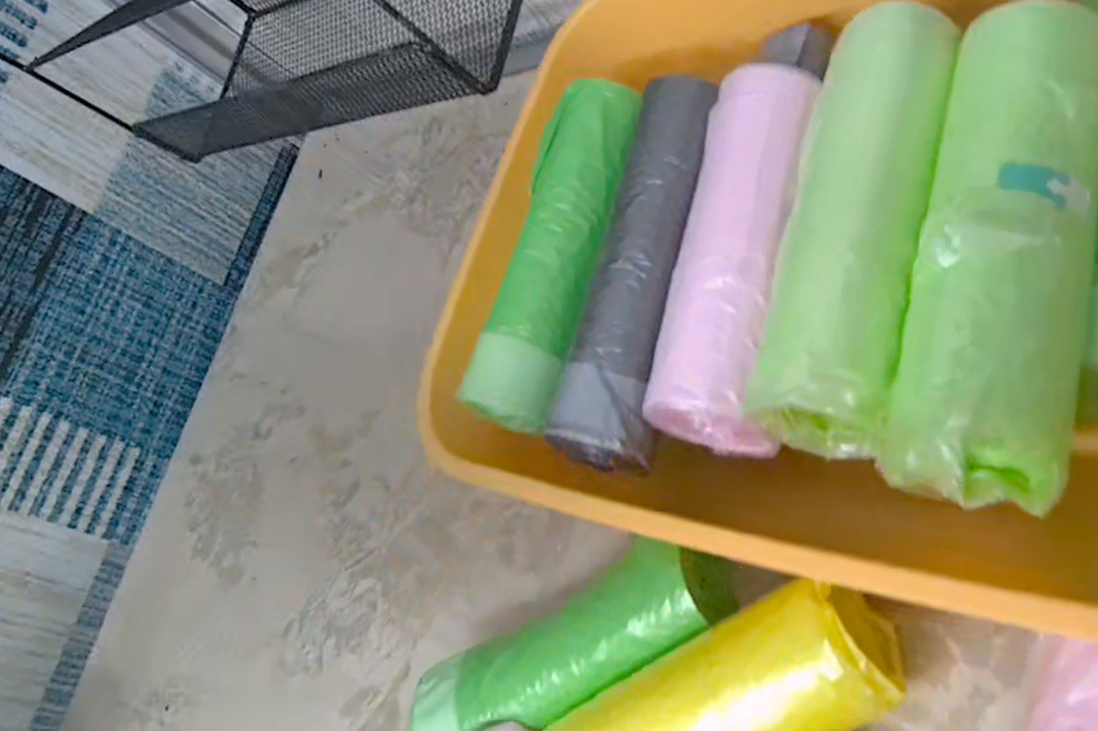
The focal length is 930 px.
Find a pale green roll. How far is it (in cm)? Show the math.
Pixel: (841, 278)
Edges: (805, 450), (907, 1)
Size in pixels = sqrt((907 - 805)**2 + (450 - 1)**2) = 460 px
Real size ~ 14.7 cm
Depth = focal length * real size / size in pixels = 930 * 14.7 / 460 = 29.7 cm
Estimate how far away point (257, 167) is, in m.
0.82
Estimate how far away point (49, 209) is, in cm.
69.7
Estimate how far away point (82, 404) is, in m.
0.72
